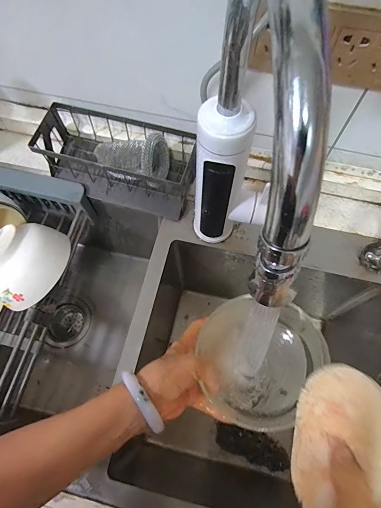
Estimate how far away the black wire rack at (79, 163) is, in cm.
50.0
